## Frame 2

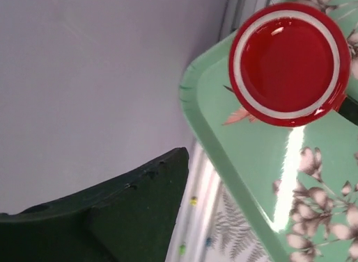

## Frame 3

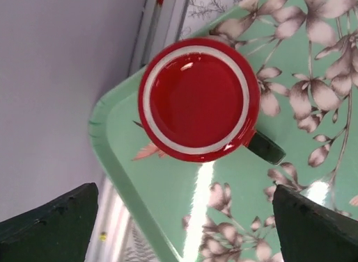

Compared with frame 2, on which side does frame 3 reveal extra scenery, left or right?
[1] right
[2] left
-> 1
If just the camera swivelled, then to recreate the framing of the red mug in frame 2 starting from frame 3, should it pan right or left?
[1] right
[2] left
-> 2
